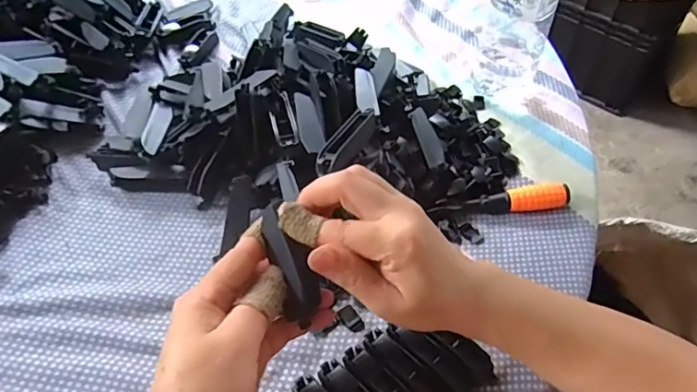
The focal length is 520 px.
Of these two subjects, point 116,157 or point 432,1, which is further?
point 432,1

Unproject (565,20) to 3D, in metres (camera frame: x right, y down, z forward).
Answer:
(0.771, -0.620, 1.736)

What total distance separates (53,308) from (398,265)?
0.264 m

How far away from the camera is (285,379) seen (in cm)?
36.1

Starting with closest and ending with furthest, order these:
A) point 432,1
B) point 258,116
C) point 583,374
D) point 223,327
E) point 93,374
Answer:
point 223,327
point 583,374
point 93,374
point 258,116
point 432,1

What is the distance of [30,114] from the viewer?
0.508 m

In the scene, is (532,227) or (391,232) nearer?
(391,232)

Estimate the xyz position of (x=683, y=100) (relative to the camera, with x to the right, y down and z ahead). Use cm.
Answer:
(124.3, -35.4, 177.8)

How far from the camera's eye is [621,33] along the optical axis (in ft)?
5.323

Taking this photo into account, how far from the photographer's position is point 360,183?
300 millimetres

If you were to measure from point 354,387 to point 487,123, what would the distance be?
302mm

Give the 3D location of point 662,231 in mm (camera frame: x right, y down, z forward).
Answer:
(423, 48, 655)

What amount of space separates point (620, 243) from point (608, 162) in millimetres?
1123

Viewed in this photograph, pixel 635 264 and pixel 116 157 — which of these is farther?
pixel 635 264

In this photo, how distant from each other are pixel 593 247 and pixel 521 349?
0.152 meters

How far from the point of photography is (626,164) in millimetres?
1656

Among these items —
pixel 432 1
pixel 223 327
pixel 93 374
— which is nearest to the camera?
pixel 223 327

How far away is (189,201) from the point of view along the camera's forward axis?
467 millimetres

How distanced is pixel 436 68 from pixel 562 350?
0.370 metres

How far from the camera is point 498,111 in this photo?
0.543 meters

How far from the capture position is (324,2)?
0.699 metres

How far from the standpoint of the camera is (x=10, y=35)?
0.553m

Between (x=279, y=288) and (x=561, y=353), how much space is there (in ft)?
0.587
